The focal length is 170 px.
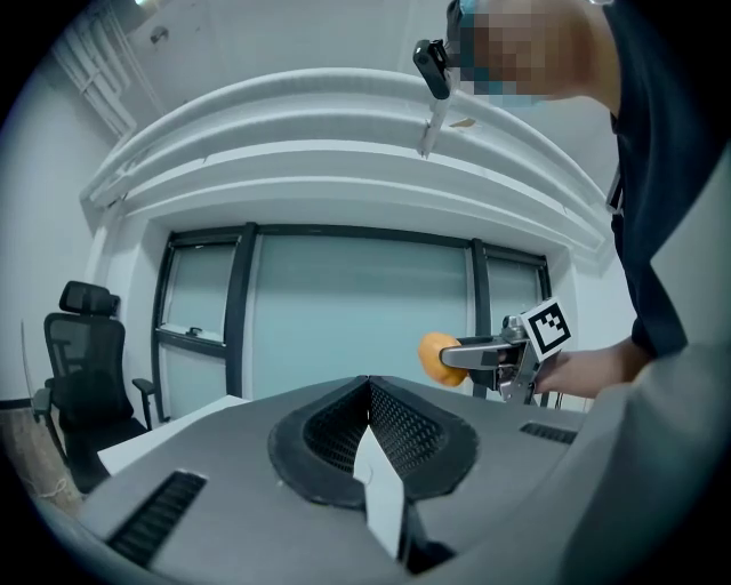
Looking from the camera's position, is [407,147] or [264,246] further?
[264,246]

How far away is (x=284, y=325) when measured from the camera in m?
1.08

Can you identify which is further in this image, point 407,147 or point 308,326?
point 308,326

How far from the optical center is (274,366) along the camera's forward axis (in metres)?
1.03

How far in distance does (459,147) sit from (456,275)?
84.7 cm

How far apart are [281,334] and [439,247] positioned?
129.4 cm

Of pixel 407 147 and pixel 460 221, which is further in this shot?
pixel 460 221

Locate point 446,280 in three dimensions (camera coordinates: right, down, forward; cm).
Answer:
(58.1, -8.4, 119.8)

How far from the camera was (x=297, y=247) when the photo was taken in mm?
1167

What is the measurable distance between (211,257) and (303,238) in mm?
798

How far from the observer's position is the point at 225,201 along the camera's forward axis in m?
0.82

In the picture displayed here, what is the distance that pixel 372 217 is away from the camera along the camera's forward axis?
1038 mm

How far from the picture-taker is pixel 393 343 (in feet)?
3.61

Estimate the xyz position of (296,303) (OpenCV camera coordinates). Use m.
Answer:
(-0.471, 0.077, 1.104)

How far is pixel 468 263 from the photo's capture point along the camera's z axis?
1221mm

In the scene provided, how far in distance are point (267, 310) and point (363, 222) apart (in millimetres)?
885

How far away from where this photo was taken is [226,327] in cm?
95.5

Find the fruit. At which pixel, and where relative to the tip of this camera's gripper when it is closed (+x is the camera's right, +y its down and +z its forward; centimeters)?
[434,358], offset (9.3, 4.6, 12.8)
